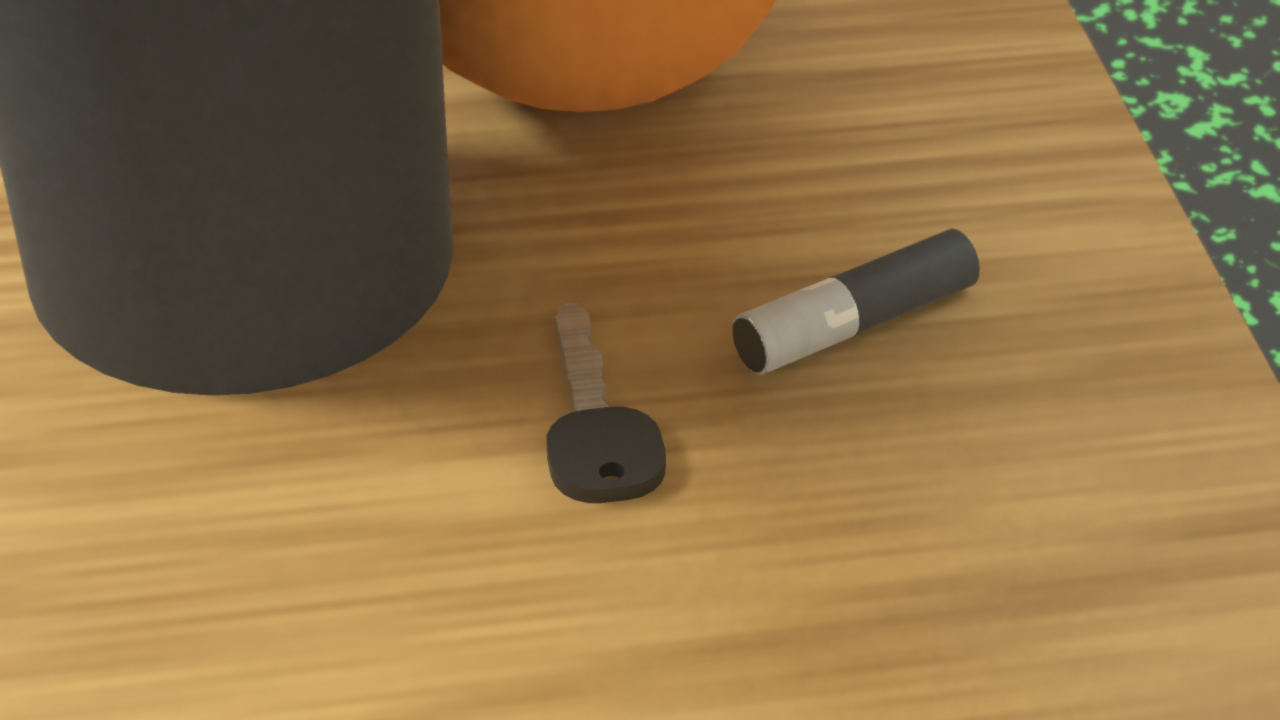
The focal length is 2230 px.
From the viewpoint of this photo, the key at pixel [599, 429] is 0.35 metres away.
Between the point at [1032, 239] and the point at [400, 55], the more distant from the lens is the point at [1032, 239].
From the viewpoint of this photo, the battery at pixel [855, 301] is 0.37 metres away.
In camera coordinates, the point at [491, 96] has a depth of 0.42 metres.
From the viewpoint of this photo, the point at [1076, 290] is 0.38 metres away.
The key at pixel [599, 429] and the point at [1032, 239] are 0.09 metres apart.
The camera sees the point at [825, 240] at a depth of 0.39 metres.
